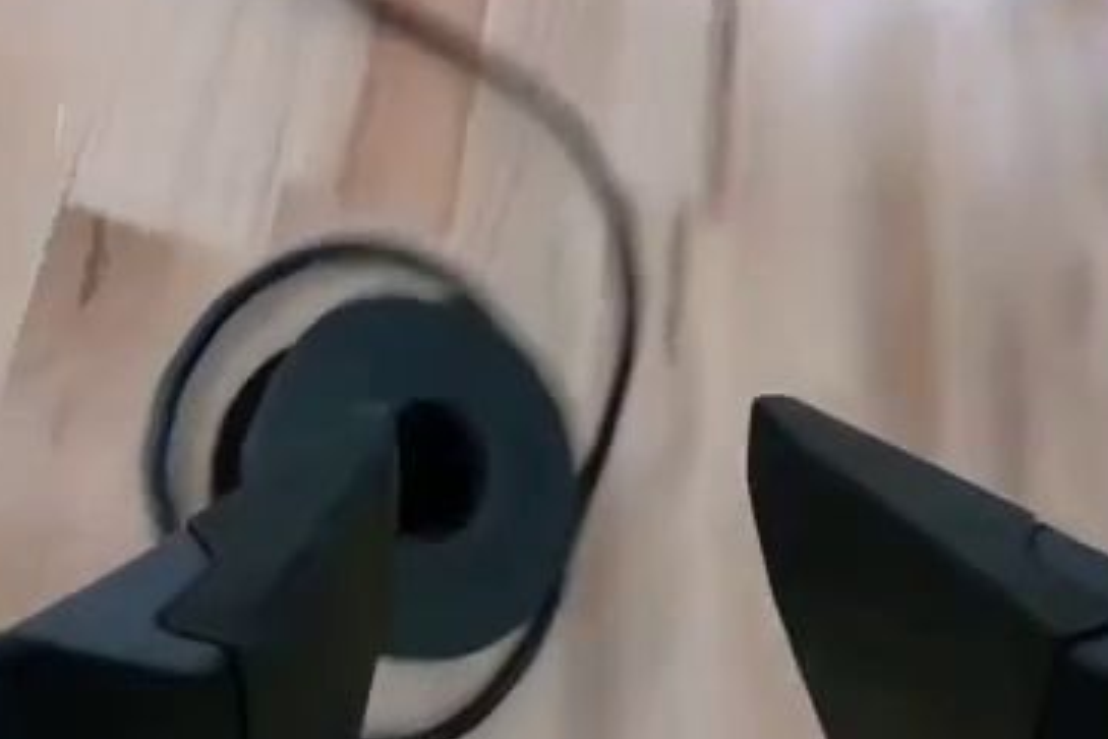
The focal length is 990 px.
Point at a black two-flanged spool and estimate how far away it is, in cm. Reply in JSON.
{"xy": [410, 358], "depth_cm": 19.0}
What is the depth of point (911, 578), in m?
0.071
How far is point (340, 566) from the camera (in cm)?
7.9
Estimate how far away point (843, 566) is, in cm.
8.2
